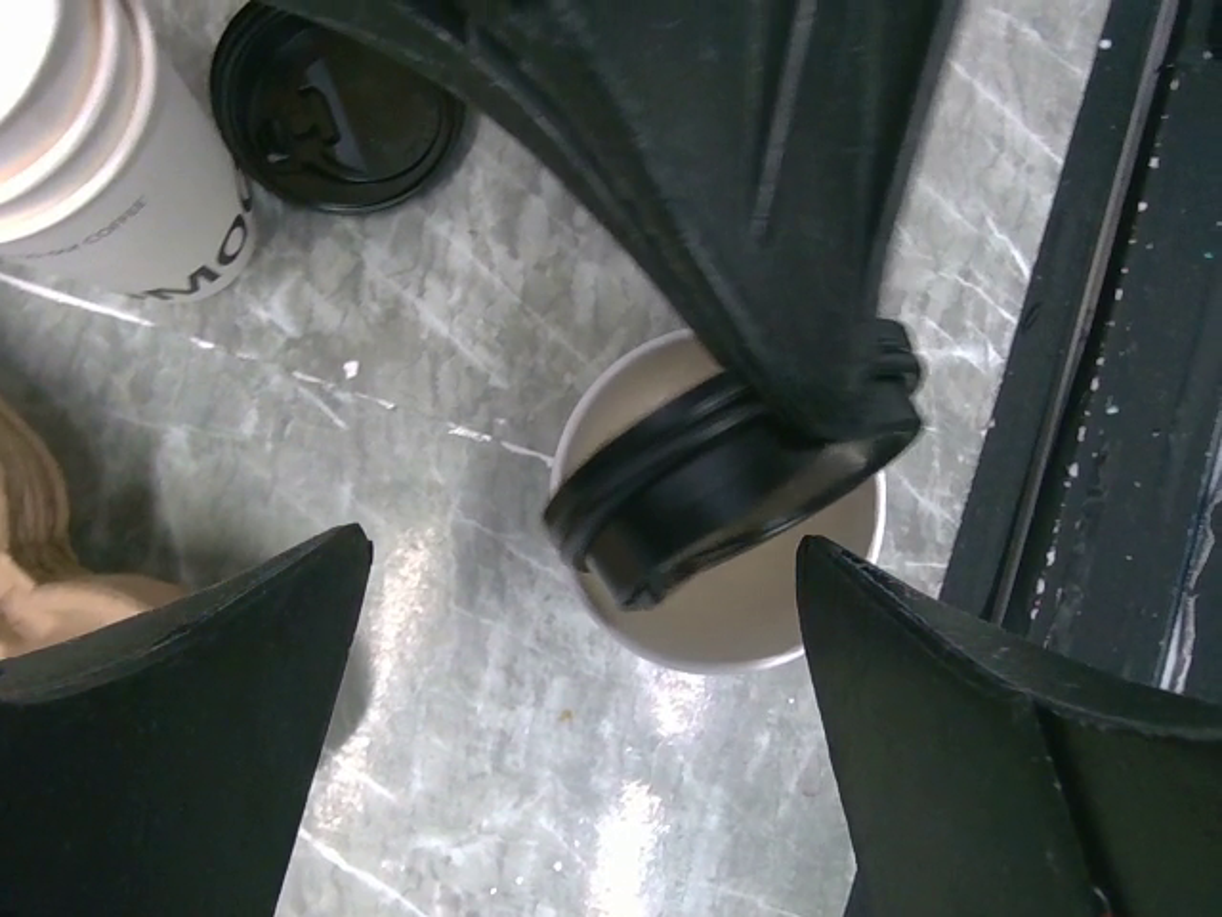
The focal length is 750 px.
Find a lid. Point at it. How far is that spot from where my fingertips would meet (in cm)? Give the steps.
Where the fingertips would meet: at (578, 552), depth ~ 14.9 cm
Lid: at (325, 119), depth ~ 28.1 cm
Ahead = object depth - fingertip depth = 28.1 - 14.9 = 13.2 cm
Right of the fingertips ~ -10.1 cm
Down from the fingertips ~ -14.8 cm
Distance = sqrt(ahead**2 + right**2 + down**2) = sqrt(13.2**2 + (-10.1)**2 + (-14.8)**2) = 22.3 cm
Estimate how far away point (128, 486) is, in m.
0.280
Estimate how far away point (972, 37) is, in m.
0.321
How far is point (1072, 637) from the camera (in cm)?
31.2
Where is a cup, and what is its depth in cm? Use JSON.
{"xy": [732, 619], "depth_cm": 19.9}
